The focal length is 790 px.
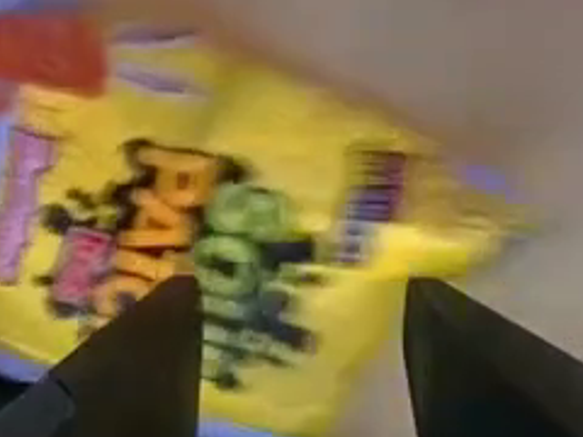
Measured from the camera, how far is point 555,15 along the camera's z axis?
0.092 meters

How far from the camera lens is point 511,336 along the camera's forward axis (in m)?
0.088

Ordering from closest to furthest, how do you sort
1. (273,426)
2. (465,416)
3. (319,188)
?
1. (465,416)
2. (319,188)
3. (273,426)

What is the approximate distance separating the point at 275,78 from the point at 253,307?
0.036 metres

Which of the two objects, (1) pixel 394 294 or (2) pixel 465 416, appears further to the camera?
(1) pixel 394 294

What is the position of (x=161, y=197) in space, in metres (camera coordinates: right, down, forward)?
(-0.018, -0.003, 0.109)

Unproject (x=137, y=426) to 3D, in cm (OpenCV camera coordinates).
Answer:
(-1.3, 1.8, 6.7)

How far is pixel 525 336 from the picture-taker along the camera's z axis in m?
0.089

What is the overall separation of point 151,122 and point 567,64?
0.053 meters

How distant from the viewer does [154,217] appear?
111 millimetres

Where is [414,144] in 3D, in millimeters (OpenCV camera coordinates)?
(16, -10, 105)

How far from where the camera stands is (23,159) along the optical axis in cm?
10.7

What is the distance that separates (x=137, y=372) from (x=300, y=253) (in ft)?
0.138

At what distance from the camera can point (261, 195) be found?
0.356 ft

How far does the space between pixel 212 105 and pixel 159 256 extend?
0.083 ft

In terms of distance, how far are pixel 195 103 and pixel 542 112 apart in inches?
1.74

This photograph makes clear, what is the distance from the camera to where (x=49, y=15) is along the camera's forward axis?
9.4 cm

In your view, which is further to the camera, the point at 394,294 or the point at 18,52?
the point at 394,294

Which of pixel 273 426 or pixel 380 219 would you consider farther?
pixel 273 426

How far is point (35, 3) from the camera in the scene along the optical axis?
93 millimetres

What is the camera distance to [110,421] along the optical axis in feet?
0.218

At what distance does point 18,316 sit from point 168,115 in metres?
0.045

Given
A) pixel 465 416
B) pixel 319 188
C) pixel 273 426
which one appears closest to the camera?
pixel 465 416
